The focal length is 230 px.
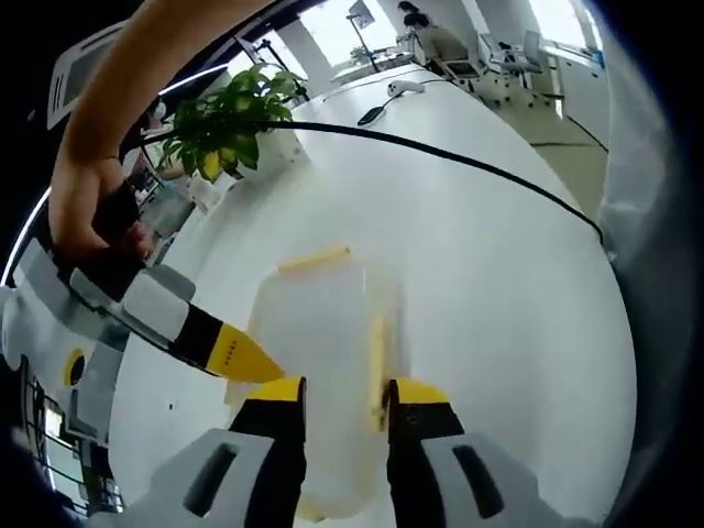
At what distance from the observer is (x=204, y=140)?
38.1 cm

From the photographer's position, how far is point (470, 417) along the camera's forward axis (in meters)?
0.128

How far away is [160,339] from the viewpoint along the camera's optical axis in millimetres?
79

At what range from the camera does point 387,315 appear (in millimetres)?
210

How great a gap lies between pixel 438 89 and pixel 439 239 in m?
0.648

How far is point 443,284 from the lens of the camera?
0.660 ft

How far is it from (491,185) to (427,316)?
0.190 metres

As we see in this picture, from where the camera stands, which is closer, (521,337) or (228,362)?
(228,362)

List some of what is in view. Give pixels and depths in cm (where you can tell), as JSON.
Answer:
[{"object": "clear plastic food container", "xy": [319, 330]}, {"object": "potted plant", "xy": [220, 132]}, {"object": "white tabletop", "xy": [494, 286], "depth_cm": 17.6}, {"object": "black cable", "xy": [461, 160]}]

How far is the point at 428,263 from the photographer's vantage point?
22.1 centimetres

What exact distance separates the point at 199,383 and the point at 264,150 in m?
0.517

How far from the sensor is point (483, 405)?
0.423 feet

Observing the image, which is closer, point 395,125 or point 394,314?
point 394,314

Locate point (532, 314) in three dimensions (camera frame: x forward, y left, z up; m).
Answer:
(0.145, -0.152, -0.035)

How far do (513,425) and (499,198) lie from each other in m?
0.235

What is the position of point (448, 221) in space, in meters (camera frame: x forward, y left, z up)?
(0.239, -0.111, 0.056)

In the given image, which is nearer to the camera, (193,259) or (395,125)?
(395,125)

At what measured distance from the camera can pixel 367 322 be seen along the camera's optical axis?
215 mm
